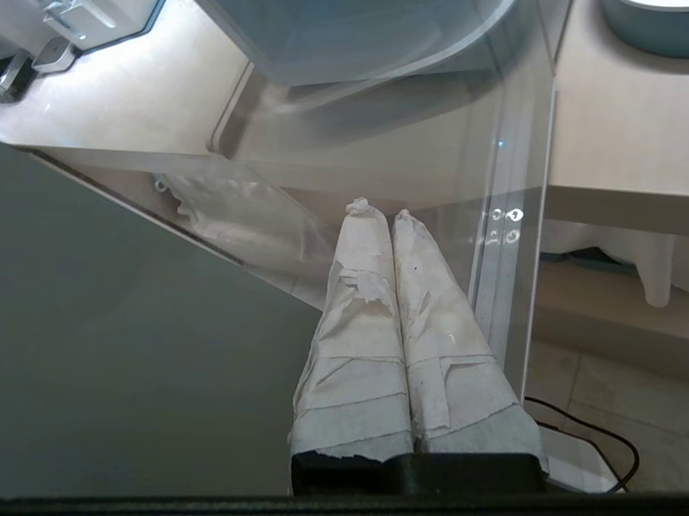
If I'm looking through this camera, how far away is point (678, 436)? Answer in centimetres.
Somewhere near 100 centimetres.
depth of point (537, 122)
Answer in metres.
Maybe 0.45 metres.
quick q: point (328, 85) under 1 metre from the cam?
yep
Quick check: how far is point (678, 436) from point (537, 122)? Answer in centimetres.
Roughly 93 centimetres in a straight line.
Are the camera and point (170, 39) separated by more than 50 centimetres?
yep
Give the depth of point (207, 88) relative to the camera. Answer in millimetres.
Close to 859 millimetres.
